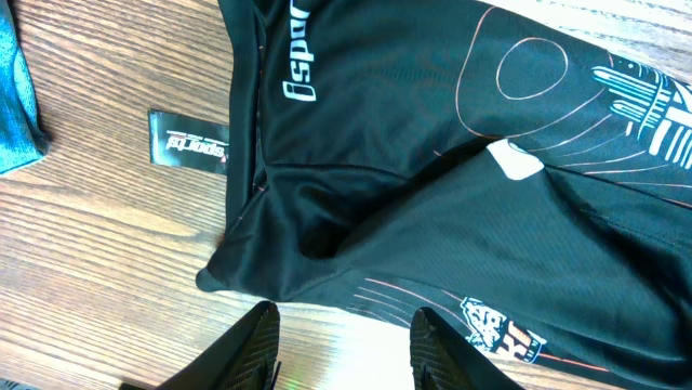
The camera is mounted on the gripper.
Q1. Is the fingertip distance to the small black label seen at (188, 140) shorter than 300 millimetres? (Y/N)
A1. Y.

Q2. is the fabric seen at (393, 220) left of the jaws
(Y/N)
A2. N.

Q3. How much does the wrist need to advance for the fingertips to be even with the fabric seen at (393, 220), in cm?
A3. 8

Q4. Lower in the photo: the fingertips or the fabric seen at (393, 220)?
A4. The fingertips.

